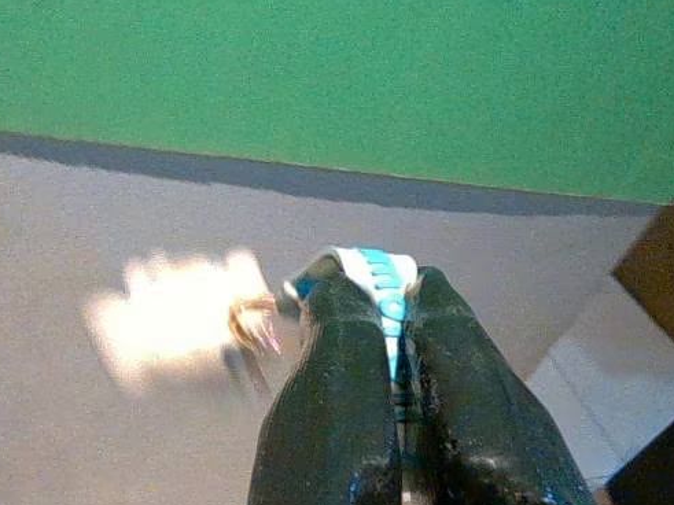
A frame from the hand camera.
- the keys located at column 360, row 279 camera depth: 97 mm.
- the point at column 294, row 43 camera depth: 316 mm.
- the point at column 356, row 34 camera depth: 320 mm.
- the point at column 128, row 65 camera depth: 304 mm.
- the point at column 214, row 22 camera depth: 299 mm.
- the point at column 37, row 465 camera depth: 533 mm.
